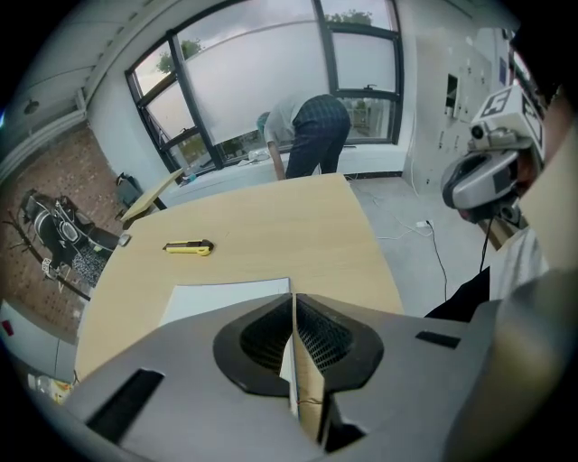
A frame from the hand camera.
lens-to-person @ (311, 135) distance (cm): 63.7
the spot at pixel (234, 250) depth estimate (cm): 22.8
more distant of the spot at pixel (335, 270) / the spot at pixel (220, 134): spot at pixel (220, 134)
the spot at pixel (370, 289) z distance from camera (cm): 15.0
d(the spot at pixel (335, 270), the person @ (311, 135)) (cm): 72.0
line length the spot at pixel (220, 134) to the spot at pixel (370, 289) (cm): 221.6
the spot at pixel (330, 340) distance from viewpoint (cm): 6.7
